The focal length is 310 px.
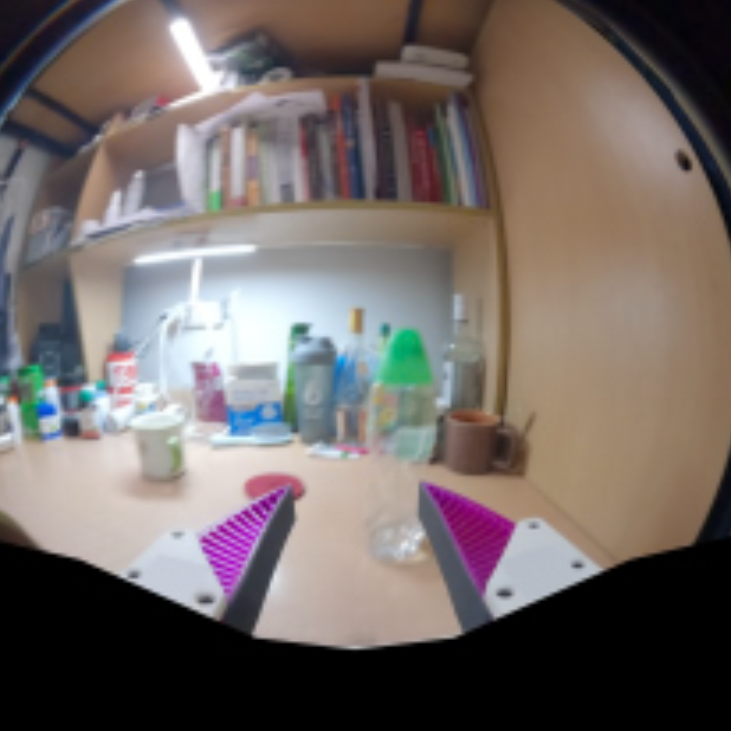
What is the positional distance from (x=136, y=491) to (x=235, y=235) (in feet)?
1.764

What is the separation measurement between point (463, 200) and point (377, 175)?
171mm

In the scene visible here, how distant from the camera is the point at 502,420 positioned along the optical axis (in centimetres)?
55.2

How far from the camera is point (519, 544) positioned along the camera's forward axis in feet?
0.270

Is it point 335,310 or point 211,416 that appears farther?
point 335,310

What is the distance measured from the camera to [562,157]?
290 millimetres

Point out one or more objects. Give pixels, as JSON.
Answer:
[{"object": "desk", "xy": [101, 505]}, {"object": "glass", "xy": [399, 534]}]

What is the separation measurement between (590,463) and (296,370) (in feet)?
1.732

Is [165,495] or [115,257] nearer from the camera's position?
[165,495]

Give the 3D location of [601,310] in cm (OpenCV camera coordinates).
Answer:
(28.2, -6.6, 28.5)

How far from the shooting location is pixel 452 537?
0.327 ft

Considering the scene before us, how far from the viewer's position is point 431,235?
65.2 centimetres

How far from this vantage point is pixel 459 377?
598mm

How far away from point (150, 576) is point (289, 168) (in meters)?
0.654

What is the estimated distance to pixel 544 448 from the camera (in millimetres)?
409

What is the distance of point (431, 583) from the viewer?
229mm

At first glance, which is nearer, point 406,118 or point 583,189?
point 583,189

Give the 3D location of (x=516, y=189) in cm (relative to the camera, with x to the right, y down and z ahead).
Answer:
(27.2, -31.3, 44.0)
